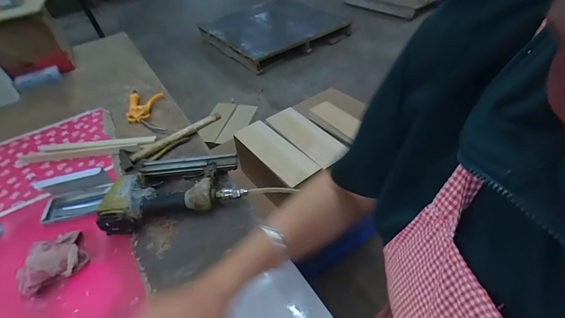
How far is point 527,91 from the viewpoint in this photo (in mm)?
141

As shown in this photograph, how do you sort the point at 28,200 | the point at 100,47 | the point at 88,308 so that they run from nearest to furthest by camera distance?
the point at 88,308 < the point at 28,200 < the point at 100,47

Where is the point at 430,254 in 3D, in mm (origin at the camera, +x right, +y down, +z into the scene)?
(110, 71, 201)

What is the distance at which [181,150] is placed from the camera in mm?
627

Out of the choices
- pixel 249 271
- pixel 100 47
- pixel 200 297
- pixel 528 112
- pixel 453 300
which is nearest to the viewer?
pixel 528 112

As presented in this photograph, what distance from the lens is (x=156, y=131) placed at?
27.25 inches

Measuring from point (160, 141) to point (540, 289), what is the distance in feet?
2.15

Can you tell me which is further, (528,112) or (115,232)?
(115,232)

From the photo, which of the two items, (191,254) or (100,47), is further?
(100,47)

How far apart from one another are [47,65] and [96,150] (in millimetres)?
557

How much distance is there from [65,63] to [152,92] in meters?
0.40

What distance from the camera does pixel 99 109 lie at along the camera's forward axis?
78.3 centimetres

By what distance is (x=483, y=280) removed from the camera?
0.16m

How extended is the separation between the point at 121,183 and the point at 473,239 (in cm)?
53.6

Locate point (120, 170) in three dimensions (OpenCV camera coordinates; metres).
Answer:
(-0.361, 0.025, 0.605)

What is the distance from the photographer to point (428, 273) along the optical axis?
0.20 m

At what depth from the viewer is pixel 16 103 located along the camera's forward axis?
83.5 cm

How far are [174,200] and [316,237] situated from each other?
10.73 inches

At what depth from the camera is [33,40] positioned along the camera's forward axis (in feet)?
2.79

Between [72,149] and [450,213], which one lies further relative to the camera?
[72,149]

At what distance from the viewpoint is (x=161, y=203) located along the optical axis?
491 mm

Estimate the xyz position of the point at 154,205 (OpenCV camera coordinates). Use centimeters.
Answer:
(-23.1, 8.5, 48.9)

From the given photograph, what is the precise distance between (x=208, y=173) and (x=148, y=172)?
0.406 ft
